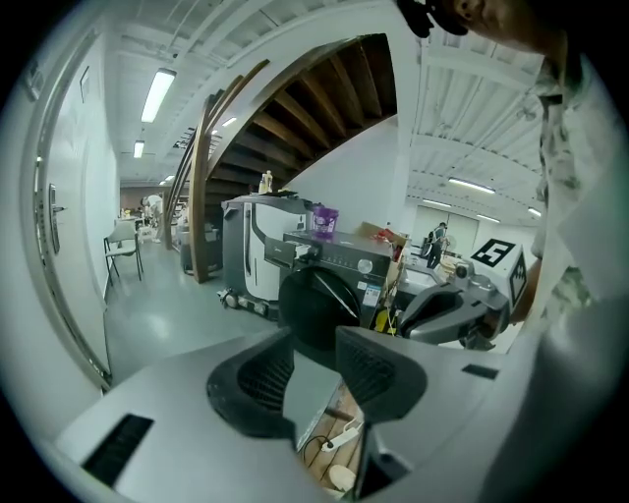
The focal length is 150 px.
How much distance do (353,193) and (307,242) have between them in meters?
1.584

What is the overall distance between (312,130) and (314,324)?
2024mm

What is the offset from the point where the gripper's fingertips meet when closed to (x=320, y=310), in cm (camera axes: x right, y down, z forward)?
(3.4, 27.2, 68.5)

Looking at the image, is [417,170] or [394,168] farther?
[417,170]

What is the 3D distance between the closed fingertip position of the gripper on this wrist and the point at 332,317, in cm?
72.9

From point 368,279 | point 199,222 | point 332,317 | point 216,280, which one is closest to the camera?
point 368,279

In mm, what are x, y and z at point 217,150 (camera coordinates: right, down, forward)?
(-1083, -1158, 1309)

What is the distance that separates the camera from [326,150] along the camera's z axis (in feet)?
6.629

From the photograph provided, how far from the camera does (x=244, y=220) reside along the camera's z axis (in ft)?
3.708

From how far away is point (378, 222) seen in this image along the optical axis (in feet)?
6.447

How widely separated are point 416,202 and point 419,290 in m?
5.548

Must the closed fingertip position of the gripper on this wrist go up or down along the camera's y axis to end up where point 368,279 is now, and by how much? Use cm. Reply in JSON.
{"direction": "down", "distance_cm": 7.4}

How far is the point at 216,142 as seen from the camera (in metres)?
1.520

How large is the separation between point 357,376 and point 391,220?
234.0cm

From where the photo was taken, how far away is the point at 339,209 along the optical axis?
7.030 ft

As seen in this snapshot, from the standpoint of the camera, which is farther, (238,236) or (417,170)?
(417,170)

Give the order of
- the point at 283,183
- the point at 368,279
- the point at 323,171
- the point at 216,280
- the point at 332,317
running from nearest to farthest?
the point at 368,279
the point at 332,317
the point at 216,280
the point at 323,171
the point at 283,183

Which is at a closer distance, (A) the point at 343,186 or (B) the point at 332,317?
(B) the point at 332,317

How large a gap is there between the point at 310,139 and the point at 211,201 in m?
1.656

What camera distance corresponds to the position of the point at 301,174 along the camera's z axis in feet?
7.525

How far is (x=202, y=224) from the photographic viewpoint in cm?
161.0

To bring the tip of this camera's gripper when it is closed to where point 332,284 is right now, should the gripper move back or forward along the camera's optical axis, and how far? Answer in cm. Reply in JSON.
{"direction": "forward", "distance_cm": 61.7}

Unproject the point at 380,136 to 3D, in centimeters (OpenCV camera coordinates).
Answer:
(95.7, -166.2, 167.6)

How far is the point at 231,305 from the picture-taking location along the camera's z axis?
4.567ft

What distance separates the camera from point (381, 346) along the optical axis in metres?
0.067

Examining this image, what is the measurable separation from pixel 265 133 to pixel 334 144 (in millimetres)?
1060

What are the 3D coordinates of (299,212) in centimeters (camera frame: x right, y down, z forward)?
(-12.3, -34.9, 125.8)
